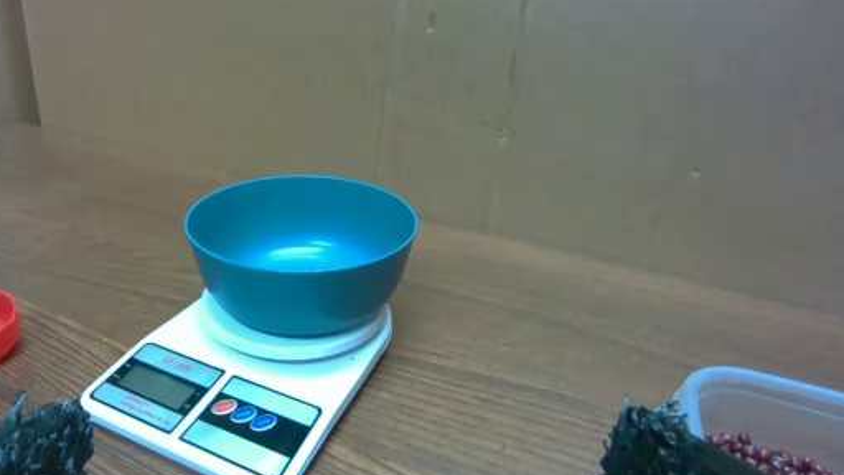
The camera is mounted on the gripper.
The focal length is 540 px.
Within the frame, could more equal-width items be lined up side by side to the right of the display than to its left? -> yes
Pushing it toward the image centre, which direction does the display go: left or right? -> right
